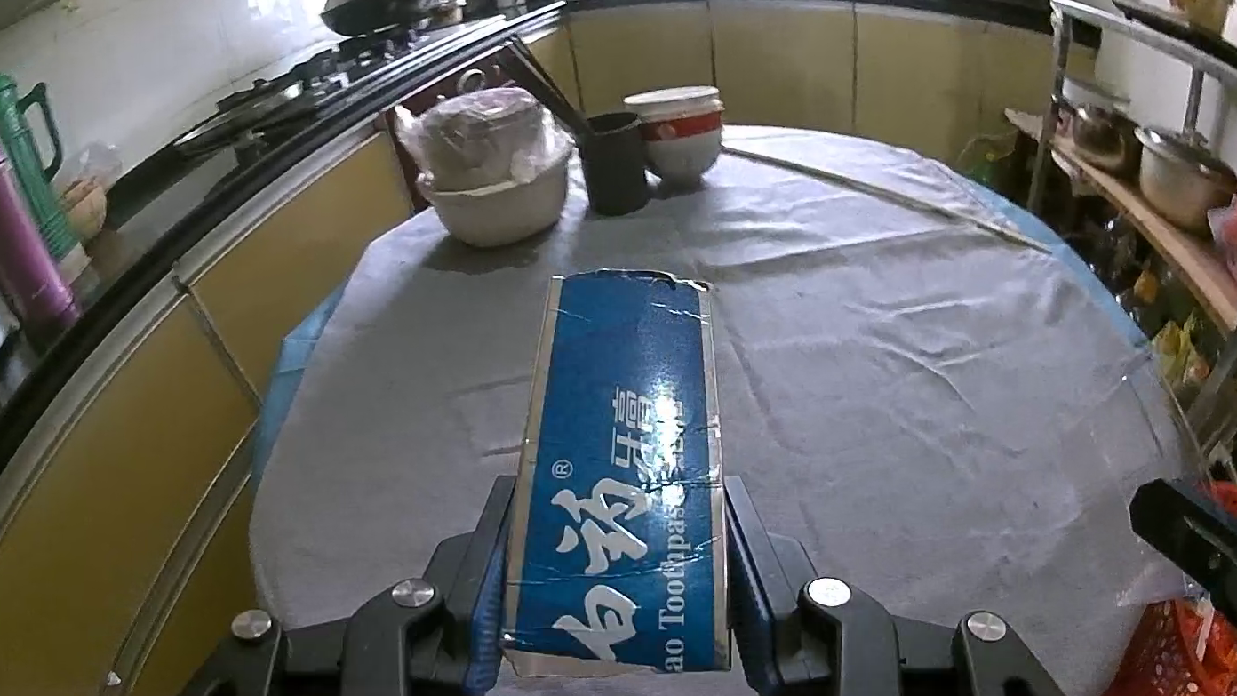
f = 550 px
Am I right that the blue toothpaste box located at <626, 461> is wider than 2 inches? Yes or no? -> No.
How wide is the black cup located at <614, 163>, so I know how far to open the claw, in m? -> About 0.074 metres.
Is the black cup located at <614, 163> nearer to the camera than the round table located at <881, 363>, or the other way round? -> The round table, by the look of it.
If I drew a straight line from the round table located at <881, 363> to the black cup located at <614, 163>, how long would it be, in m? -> Close to 0.356 metres.
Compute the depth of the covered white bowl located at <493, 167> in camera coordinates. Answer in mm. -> I'd say 523 millimetres.
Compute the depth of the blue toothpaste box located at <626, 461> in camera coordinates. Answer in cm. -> Close to 10.2 centimetres.
